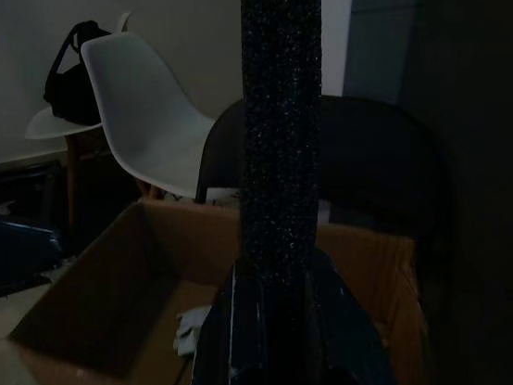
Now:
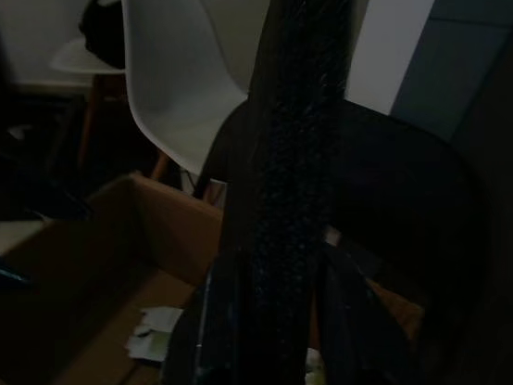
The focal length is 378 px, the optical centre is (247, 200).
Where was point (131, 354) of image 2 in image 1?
[179, 353]
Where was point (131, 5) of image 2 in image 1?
[94, 64]
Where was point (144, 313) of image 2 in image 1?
[181, 317]
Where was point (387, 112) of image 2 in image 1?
[340, 94]
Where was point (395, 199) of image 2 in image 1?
[366, 161]
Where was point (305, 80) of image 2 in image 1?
moved
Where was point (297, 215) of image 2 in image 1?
moved
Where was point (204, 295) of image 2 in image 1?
on the gripper
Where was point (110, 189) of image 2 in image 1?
[126, 215]
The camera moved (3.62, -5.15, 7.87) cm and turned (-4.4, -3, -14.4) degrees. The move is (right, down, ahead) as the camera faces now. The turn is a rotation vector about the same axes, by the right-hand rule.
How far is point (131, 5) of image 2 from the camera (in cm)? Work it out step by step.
In image 1: (94, 64)
Lens distortion: small
With the camera's turn undone = (94, 64) rotated by (4.4, 3, 14.4) degrees = (154, 1)
Disparity in x = 154 - 131 = 23 px
Pixels from centre = 154 - 247 = -93 px
Depth = (focal length * move right - pixels from centre * move ahead) / disparity = (378 * 3.62 - (-93) * 7.87) / 23 = (1368.36 - (-731.91)) / 23 = 2100.27 / 23 = 91.3 cm
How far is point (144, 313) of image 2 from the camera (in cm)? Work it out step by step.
In image 1: (181, 317)
Lens distortion: small
With the camera's turn undone = (181, 317) rotated by (4.4, 3, 14.4) degrees = (179, 268)
Disparity in y = 268 - 313 = -45 px
Pixels from centre = 268 - 200 = 68 px
Depth = (focal length * move down - pixels from centre * move ahead) / disparity = (378 * (-5.15) - 68 * 7.87) / (-45) = (-1946.7 - 535.16) / (-45) = -2481.86 / (-45) = 55.2 cm
